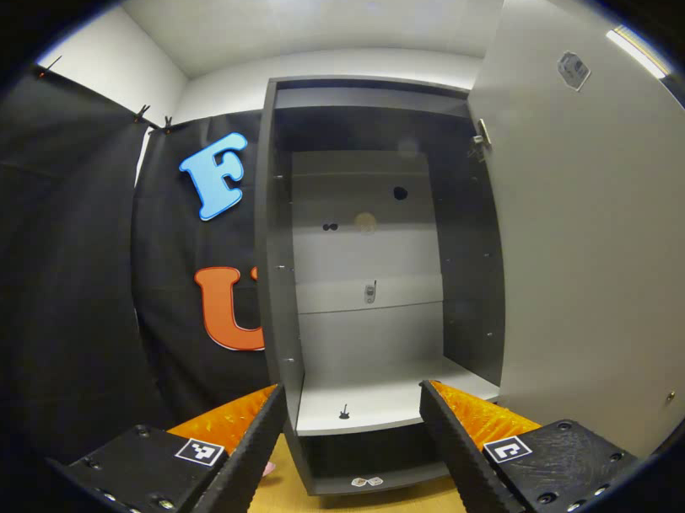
Operator: What depth does the camera see the point at (482, 268) at? I need it in inches. Leave out the unit.
Robot: 16.7
Operator: What depth does the camera see the point at (437, 79) at? I need it in inches. Leave out the unit.
Robot: 41.3
Operator: What depth does the camera see the point at (327, 341) at? I need it in inches. Leave out the unit.
Robot: 22.7
Operator: What depth does the camera see the point at (290, 263) at? I need it in inches. Leave out the unit.
Robot: 20.6
Operator: What depth does the camera see the point at (521, 134) at? I need it in inches. Leave out the unit.
Robot: 10.5
Operator: What depth does the camera see the point at (343, 392) at? I need it in inches. Leave out the unit.
Robot: 16.9
